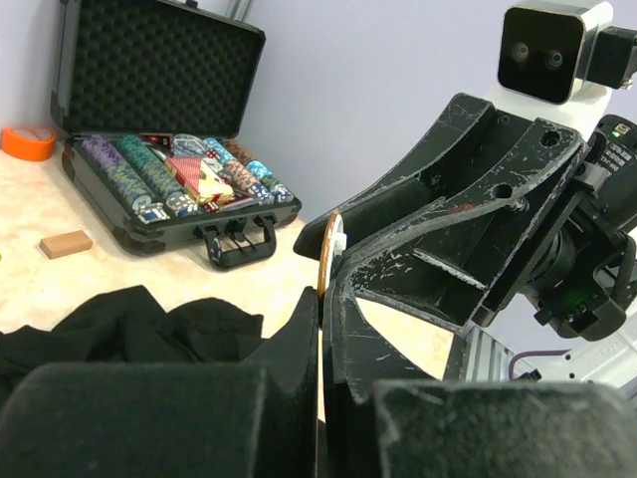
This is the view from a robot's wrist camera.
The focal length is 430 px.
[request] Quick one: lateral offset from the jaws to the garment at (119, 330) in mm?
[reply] left 201
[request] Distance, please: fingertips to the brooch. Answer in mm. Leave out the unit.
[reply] 14
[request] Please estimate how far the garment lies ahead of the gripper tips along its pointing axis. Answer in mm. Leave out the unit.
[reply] 116
